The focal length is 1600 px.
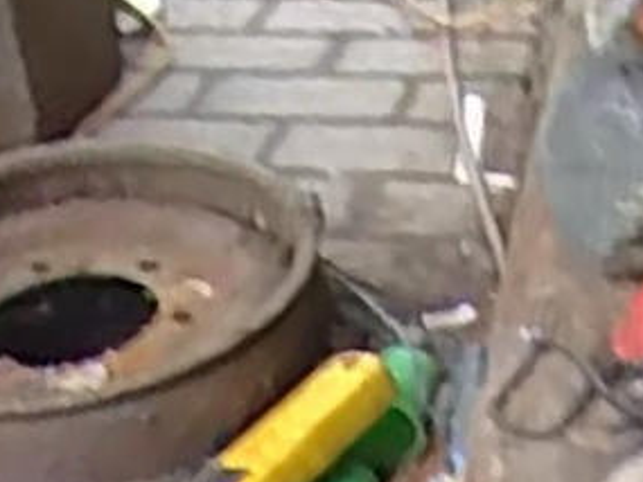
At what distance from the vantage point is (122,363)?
4.110ft

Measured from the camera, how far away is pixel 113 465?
3.722ft

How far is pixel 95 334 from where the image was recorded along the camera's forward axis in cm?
140.4

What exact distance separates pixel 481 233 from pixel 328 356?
50.6 centimetres

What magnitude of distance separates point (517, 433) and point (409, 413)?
232mm

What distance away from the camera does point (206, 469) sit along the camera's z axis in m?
1.15

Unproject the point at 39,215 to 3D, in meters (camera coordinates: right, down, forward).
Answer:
(-0.265, -0.024, 1.536)

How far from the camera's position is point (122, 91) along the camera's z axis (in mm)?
2100

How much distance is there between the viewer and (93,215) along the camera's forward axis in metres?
1.52

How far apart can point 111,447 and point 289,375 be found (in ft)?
0.48

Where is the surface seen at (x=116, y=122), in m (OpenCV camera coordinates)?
(-0.266, -0.154, 2.119)

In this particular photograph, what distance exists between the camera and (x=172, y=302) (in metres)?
1.33

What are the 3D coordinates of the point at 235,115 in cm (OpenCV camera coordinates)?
(-10.7, -15.7, 203.5)

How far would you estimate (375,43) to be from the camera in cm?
221.2

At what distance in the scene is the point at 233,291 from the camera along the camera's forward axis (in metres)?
1.35
